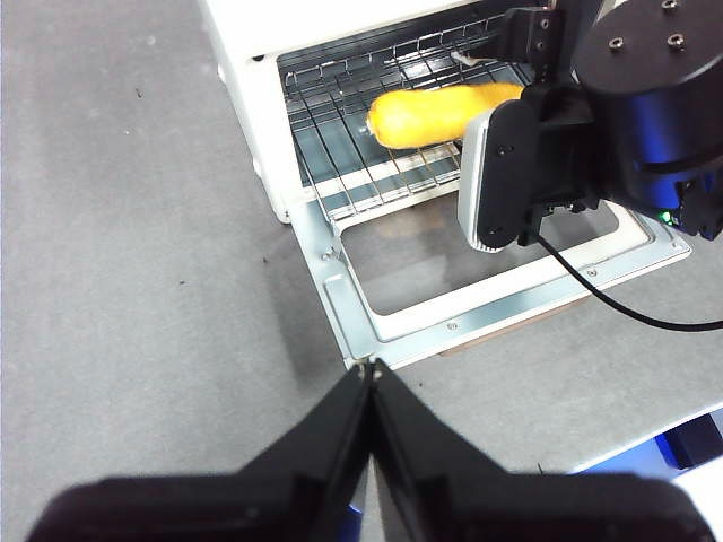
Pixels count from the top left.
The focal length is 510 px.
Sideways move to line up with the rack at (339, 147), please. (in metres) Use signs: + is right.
-0.028
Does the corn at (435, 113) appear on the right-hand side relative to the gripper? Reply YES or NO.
YES
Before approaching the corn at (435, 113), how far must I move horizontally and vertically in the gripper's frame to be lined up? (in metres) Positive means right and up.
0.049, 0.047
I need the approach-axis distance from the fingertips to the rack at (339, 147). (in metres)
0.355
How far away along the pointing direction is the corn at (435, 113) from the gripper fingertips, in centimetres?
30.3
